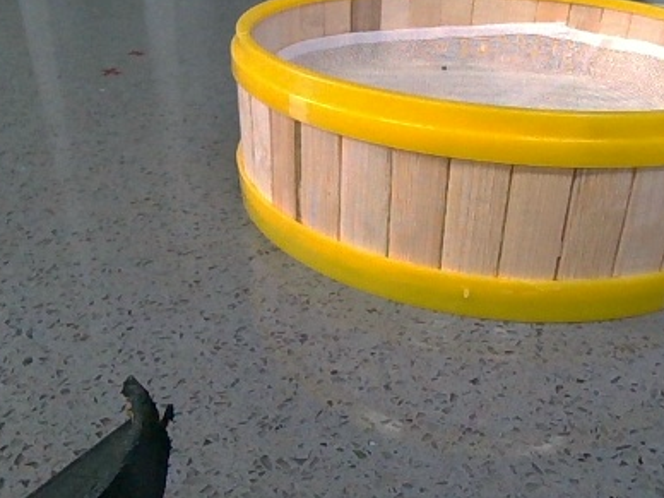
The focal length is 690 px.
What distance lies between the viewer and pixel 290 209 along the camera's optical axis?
0.239 m

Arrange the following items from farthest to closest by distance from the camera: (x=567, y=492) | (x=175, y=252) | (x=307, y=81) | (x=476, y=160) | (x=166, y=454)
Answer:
(x=175, y=252)
(x=307, y=81)
(x=476, y=160)
(x=567, y=492)
(x=166, y=454)

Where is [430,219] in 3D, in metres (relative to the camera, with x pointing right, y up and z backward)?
(0.030, 0.009, -0.204)

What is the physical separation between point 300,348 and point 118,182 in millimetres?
144

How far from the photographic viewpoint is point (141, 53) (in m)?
0.504

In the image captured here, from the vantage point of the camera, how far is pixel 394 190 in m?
0.205

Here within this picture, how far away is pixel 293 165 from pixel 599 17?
21.7 cm

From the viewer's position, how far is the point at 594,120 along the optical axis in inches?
7.21

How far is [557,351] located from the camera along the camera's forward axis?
0.201 metres

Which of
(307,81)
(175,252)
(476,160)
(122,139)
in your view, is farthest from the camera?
(122,139)

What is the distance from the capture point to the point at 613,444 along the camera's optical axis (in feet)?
0.545

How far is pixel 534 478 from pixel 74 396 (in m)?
0.121

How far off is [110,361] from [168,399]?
0.082ft

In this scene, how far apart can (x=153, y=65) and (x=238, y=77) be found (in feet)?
0.828

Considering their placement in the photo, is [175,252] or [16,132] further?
[16,132]

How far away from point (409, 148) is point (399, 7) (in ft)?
0.652

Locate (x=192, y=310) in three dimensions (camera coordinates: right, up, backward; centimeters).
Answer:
(-4.4, -2.0, -21.9)

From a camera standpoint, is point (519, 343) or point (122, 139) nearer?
point (519, 343)

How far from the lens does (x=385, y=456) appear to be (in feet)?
0.540

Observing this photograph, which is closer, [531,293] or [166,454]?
[166,454]

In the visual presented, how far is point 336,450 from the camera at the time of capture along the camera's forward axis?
0.166 metres

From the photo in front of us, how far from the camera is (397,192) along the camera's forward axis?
0.205 m

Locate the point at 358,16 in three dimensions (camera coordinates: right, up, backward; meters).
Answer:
(0.014, 0.119, -0.357)
